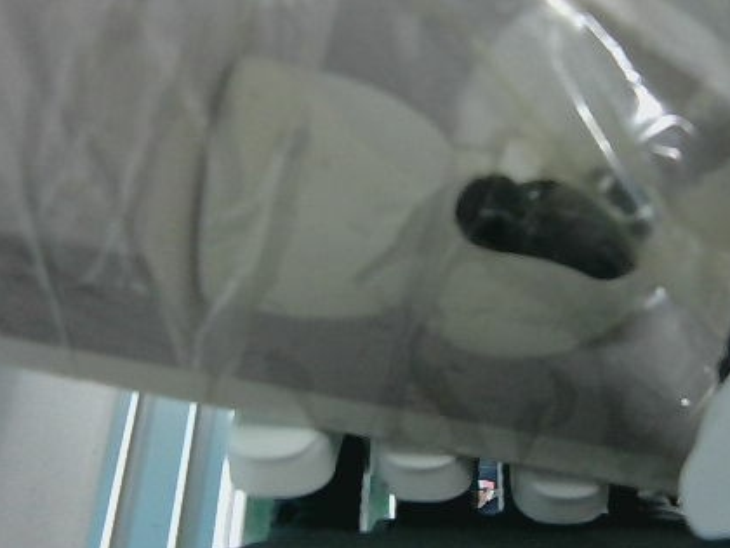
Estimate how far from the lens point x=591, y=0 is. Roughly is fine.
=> 11 centimetres
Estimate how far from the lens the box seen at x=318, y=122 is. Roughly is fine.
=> 12 centimetres
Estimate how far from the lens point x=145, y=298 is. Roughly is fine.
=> 14 centimetres
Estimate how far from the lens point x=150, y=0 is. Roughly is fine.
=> 11 centimetres
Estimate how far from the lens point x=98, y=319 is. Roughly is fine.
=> 14 centimetres
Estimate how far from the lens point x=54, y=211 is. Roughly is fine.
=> 13 centimetres
